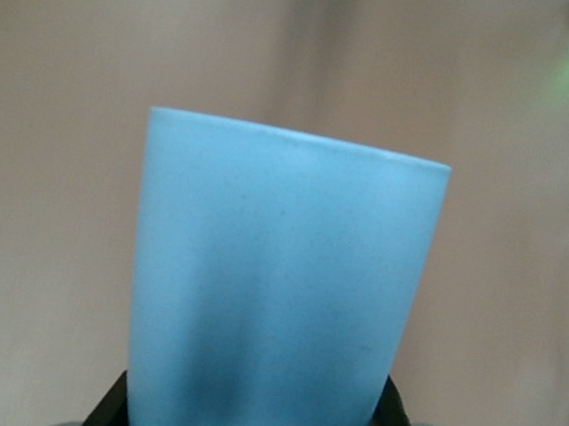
i need the depth for point (320, 300)
=> 0.099 m.
From the camera's point of view, is point (468, 40) or point (357, 251) farther away?
=> Point (468, 40).
From where this photo was taken, how far away is the tapered blue wall at (276, 339)?
=> 0.100 m.
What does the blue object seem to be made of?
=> It seems to be made of plastic.
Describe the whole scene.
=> A light blue cup-like object fills much of the lower middle of the view, tilted slightly. Dark parts, likely the gripper's, show on either side of it at the bottom edge. The background is a blurry beige-brown surface with a faint green glow near the upper right.
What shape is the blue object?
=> It has a tapered shape, wider at the rim and narrower toward the bottom of the view.
